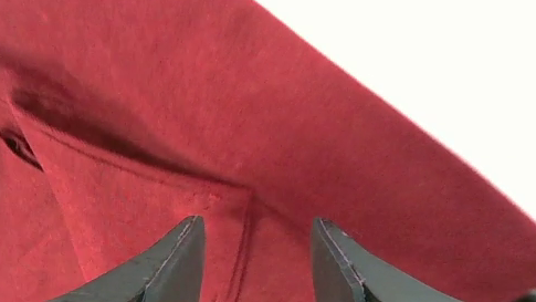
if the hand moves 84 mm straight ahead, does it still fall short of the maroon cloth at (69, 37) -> no
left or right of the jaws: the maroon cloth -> left
